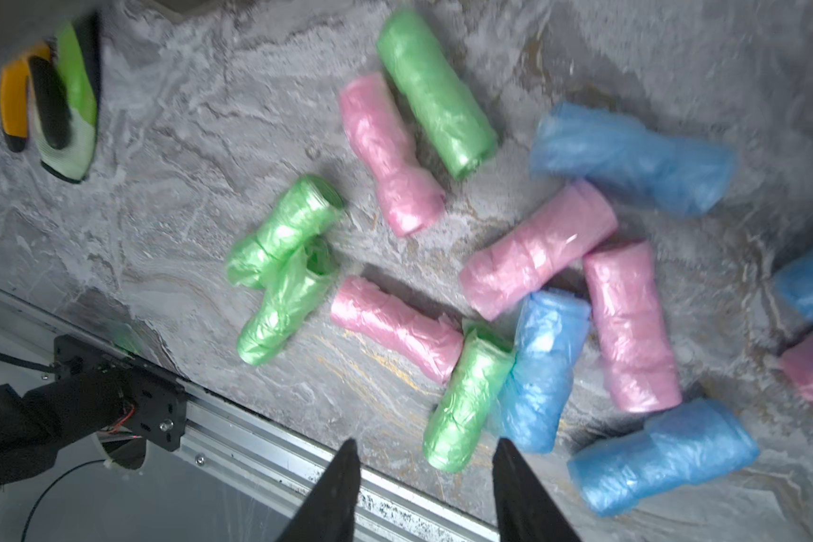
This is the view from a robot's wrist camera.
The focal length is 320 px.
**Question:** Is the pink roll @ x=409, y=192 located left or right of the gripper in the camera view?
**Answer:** Left

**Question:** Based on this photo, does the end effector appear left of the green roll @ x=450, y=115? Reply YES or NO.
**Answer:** YES

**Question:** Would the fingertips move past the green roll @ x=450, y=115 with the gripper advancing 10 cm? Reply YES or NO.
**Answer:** NO

